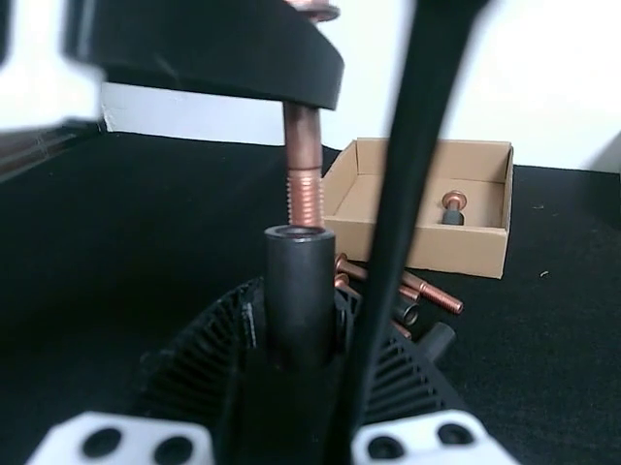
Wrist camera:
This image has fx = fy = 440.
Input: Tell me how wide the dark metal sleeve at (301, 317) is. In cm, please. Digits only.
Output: 1.7
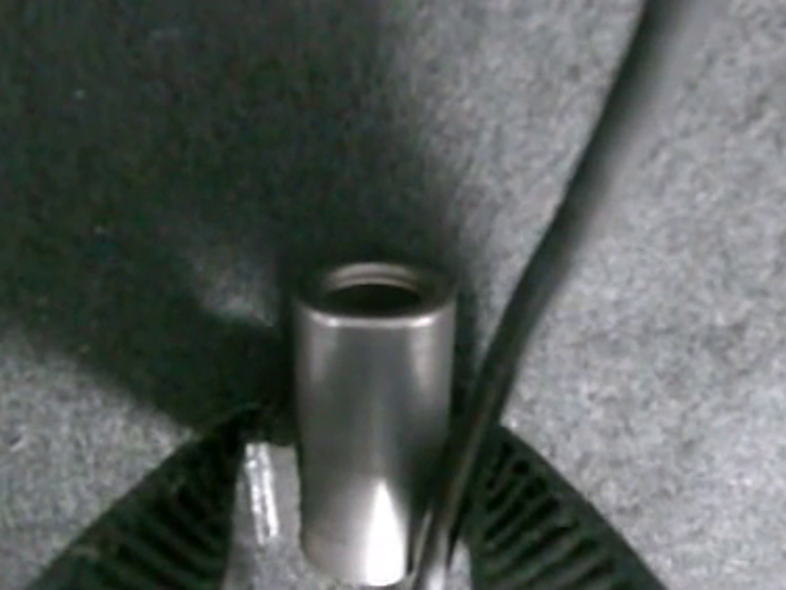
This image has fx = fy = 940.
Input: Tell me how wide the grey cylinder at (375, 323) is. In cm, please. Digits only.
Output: 1.8
